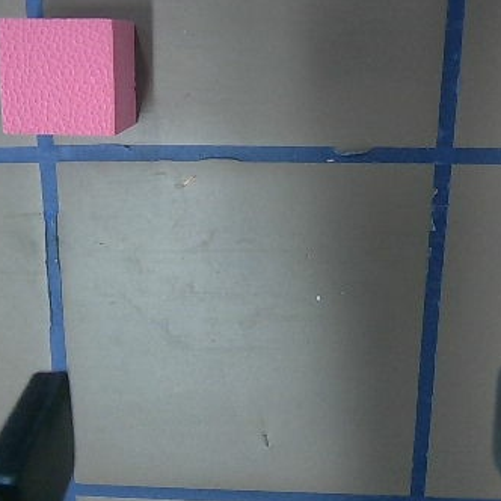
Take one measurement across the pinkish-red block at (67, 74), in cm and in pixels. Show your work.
Physical size ~ 5.8 cm
Edges: (67, 18), (67, 133)
Size in the image = 133 - 18 = 115 px
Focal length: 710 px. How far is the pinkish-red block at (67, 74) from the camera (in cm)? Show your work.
Depth = focal length * physical size / size in the image = 710 * 5.8 / 115 = 35.8 cm
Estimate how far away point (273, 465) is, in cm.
47.8
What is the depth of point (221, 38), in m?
0.408
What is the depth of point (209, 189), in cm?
43.2
